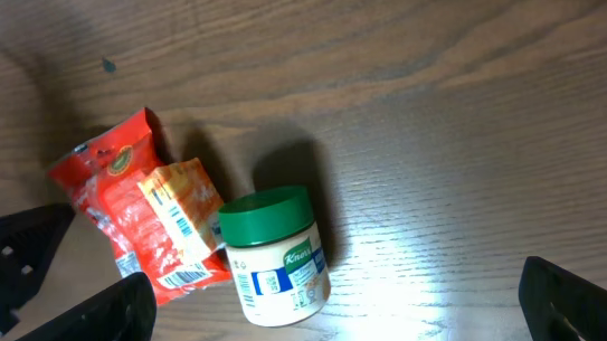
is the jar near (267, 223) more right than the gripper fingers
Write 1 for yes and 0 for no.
0
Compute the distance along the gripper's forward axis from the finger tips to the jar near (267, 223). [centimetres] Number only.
12.2
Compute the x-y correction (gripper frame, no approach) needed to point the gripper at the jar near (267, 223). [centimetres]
left 3.9; down 5.9
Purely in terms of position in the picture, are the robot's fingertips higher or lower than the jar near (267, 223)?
lower
